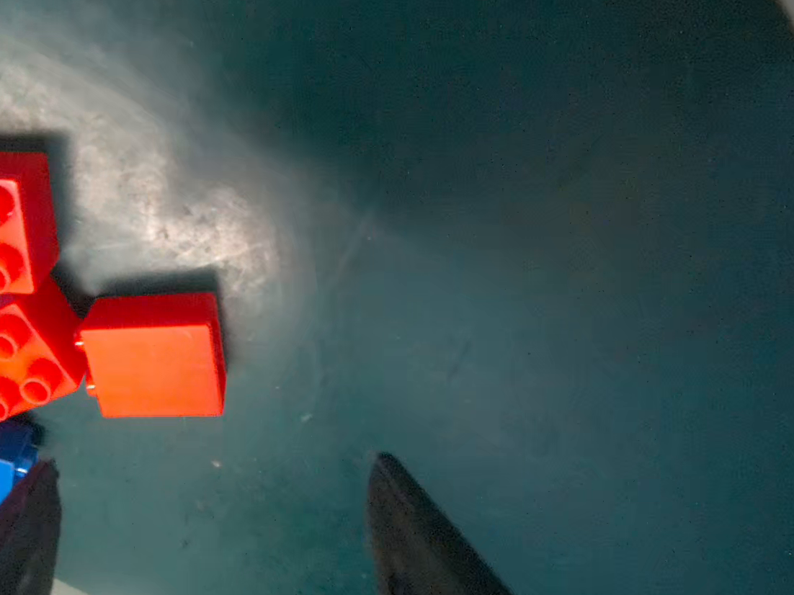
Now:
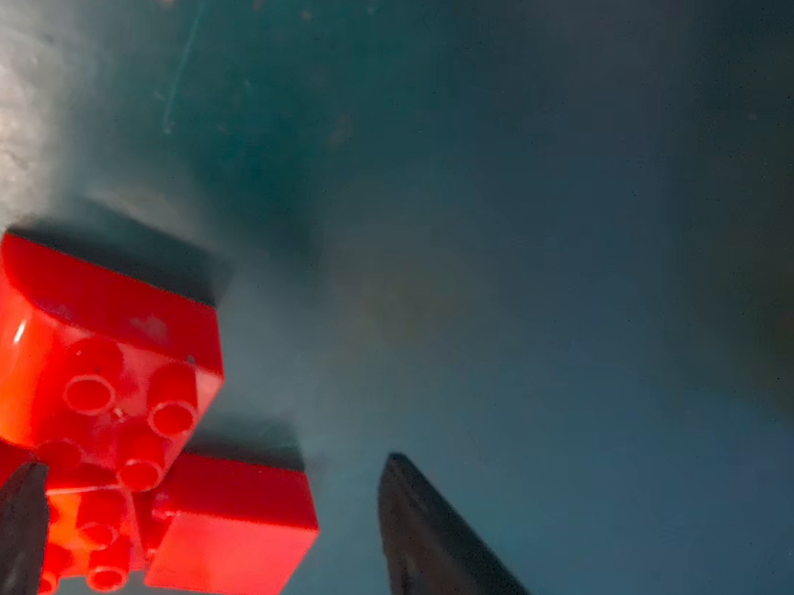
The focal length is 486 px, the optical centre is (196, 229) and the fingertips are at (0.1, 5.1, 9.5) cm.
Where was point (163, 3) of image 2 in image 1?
out of view
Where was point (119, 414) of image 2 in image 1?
out of view
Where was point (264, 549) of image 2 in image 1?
[177, 358]
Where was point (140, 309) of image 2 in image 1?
out of view
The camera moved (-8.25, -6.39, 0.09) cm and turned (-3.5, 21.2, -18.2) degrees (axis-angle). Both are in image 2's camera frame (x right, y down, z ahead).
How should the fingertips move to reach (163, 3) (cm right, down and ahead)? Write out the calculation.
In image 1: out of view, so can't triangulate
Depth: about 8.1 cm
Right of the camera: about -0.6 cm
Down from the camera: about -3.5 cm
Offset = (right, down, depth) - fingertips = (-0.6, -3.5, 8.1) - (0.1, 5.1, 9.5) = (-0.7, -8.6, -1.4) cm
Would the fingertips close on that exact spot? no
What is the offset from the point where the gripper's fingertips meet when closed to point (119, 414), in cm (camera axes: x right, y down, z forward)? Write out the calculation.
In image 1: out of view, so can't triangulate
Depth: about 9.7 cm
Right of the camera: about -1.5 cm
Down from the camera: about 3.5 cm
Offset = (right, down, depth) - fingertips = (-1.5, 3.5, 9.7) - (0.1, 5.1, 9.5) = (-1.6, -1.6, 0.2) cm
Would the fingertips close on that exact spot? maybe
